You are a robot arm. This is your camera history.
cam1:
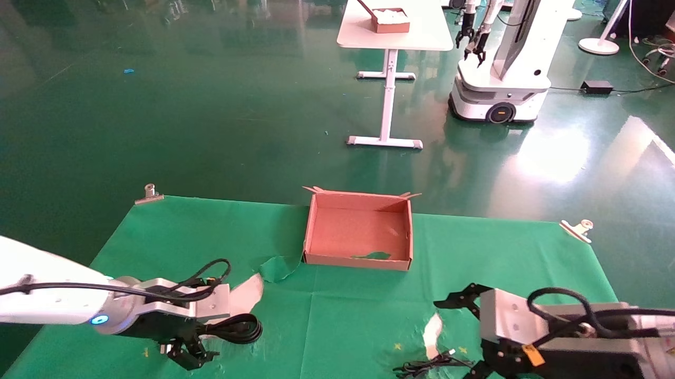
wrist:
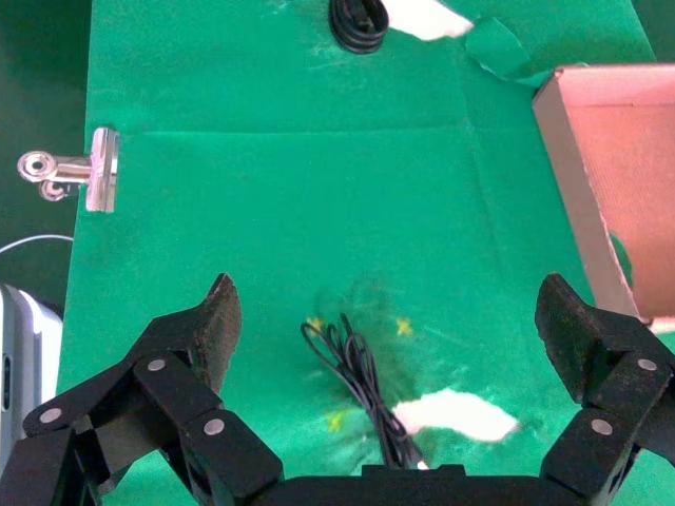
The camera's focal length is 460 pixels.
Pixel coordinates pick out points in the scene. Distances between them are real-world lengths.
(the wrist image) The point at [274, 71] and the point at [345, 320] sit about 0.239 m from each other.
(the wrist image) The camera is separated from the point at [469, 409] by 0.341 m.
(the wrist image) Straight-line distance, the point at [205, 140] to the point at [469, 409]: 0.303 m.
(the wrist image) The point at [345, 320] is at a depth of 0.344 m.
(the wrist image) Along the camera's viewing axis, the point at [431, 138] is 0.425 m out.
